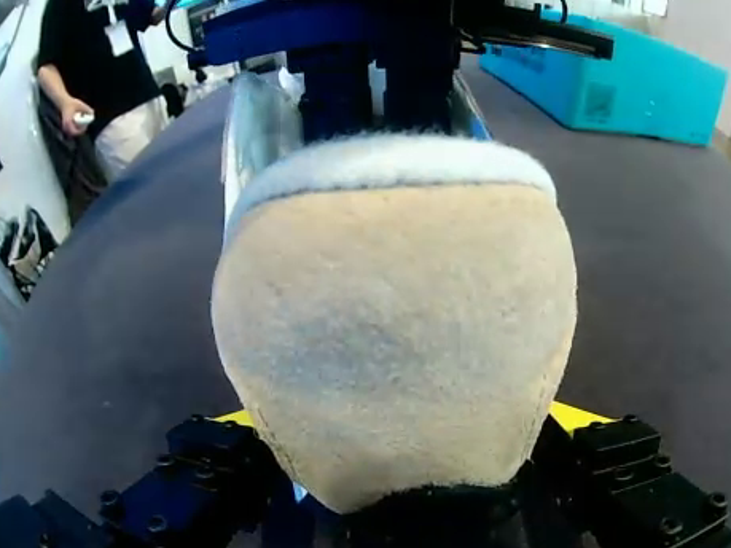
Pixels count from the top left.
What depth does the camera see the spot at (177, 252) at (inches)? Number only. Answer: 9.2
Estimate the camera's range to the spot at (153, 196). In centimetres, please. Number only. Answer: 32.0
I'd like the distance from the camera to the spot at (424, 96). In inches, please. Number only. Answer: 3.5
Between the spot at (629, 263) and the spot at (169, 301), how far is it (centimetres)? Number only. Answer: 30.1
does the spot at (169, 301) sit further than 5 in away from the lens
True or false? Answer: true
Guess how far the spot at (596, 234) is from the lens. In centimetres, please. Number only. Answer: 18.6
